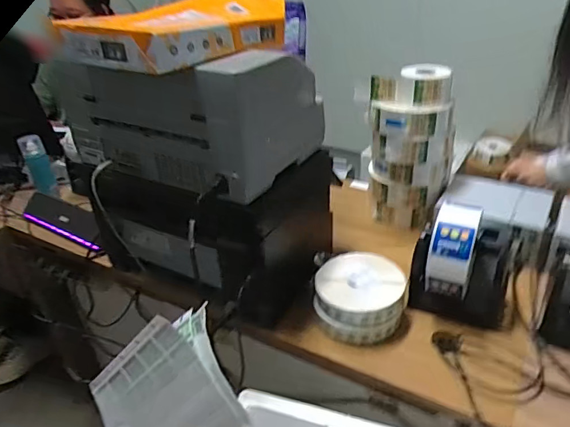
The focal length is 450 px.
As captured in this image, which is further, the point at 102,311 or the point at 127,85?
the point at 102,311

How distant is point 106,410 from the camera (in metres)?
0.415

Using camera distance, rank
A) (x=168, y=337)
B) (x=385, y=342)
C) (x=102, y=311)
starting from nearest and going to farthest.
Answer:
(x=168, y=337) → (x=385, y=342) → (x=102, y=311)

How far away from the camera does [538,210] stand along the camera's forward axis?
88.6 cm

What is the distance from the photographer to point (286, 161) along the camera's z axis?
746 mm

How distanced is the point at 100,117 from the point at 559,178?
3.255 feet

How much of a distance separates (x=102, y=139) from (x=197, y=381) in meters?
0.586

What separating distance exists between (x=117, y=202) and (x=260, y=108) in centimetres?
31.8

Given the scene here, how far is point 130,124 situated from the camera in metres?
0.748

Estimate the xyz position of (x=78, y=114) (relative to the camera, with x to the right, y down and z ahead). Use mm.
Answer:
(-356, -171, 804)

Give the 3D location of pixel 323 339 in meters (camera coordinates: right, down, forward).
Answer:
(0.067, 0.218, 0.775)

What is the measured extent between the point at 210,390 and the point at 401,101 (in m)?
0.733

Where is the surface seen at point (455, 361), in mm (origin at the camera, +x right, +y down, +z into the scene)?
(276, 239, 707)

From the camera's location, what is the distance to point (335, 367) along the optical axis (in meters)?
0.838

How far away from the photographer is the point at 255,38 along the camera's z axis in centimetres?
72.6

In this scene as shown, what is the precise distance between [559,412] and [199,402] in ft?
1.807

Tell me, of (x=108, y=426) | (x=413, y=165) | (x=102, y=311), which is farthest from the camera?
(x=102, y=311)

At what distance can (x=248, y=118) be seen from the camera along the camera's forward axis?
25.26 inches

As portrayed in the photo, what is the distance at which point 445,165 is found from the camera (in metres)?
0.974

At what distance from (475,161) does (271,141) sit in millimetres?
1709

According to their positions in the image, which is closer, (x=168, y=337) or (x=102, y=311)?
(x=168, y=337)

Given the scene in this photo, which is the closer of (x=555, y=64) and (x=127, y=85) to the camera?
(x=127, y=85)

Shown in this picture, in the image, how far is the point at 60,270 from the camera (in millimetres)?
1224
